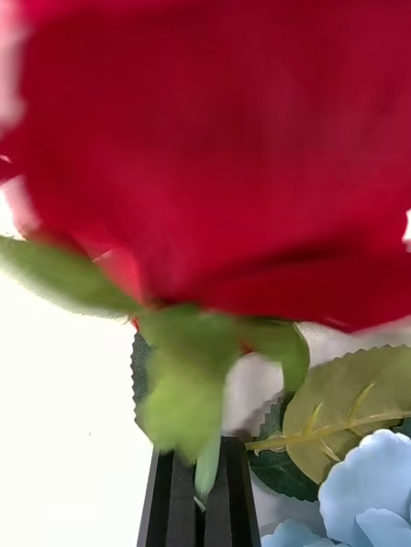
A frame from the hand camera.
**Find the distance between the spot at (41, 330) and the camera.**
About 11 cm.

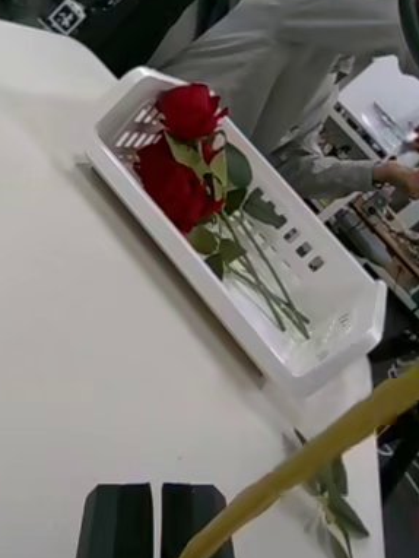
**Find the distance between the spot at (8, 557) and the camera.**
About 27 cm.

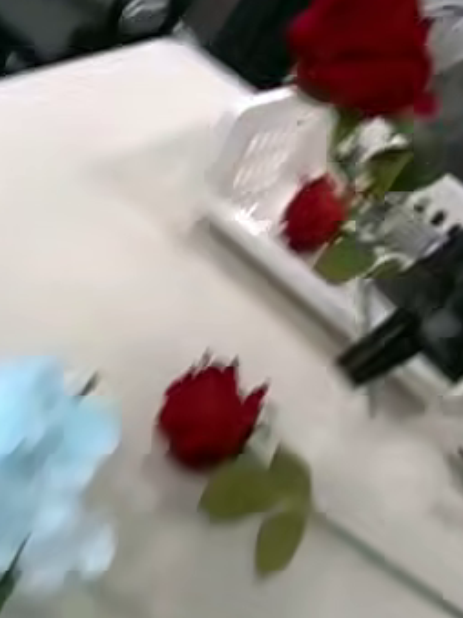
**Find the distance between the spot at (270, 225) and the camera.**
About 81 cm.

